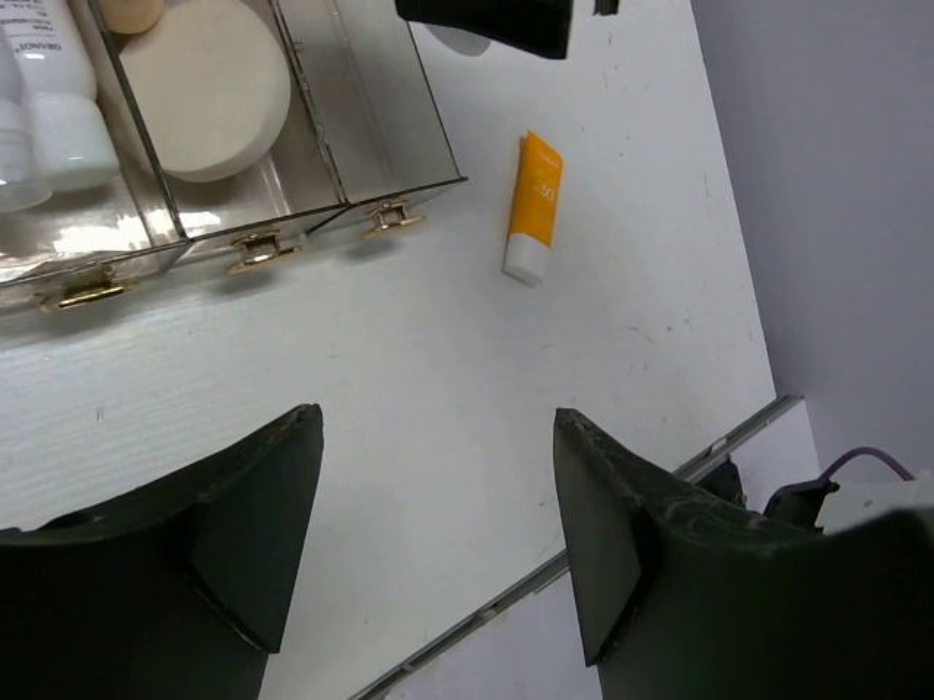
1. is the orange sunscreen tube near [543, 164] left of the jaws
No
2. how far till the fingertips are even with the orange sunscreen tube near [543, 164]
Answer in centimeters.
Estimated 31.5 cm.
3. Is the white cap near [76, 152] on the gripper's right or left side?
Left, as far as I can tell.
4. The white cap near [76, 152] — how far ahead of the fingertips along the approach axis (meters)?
0.134 m along the approach axis.
